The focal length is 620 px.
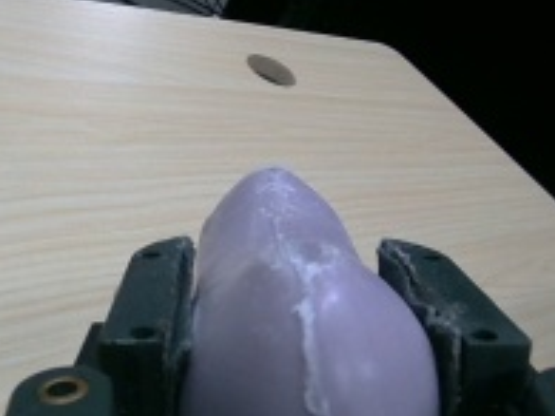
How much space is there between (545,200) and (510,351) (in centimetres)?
61.9

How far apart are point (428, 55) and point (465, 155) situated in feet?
2.47

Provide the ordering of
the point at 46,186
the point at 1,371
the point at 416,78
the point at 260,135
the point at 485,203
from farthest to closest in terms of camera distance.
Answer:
the point at 416,78 > the point at 485,203 > the point at 260,135 > the point at 46,186 > the point at 1,371

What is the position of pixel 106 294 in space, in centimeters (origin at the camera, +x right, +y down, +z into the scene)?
(-8.5, 4.3, 29.9)

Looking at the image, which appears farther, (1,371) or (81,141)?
(81,141)

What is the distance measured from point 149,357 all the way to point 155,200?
11.87 inches

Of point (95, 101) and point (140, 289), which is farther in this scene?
point (95, 101)

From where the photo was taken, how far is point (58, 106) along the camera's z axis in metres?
0.39

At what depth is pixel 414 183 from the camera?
0.54m

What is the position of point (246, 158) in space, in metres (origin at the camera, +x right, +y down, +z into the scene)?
(-0.023, -0.036, 0.450)

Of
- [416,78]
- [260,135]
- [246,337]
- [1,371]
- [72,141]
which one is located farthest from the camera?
[416,78]

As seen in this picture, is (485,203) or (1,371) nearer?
(1,371)

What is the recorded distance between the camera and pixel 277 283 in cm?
7.6

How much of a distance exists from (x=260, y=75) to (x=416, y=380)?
0.51m

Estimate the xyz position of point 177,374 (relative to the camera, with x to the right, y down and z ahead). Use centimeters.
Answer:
(-1.2, 2.1, 7.5)

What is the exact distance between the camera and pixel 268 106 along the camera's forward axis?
1.715 feet

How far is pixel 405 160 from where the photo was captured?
567 millimetres

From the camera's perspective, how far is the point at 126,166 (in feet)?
1.25

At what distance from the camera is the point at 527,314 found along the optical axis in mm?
464

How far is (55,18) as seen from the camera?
18.76 inches

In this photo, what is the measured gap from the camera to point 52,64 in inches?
16.75

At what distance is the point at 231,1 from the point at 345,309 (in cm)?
198.1

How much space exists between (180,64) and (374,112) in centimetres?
20.4
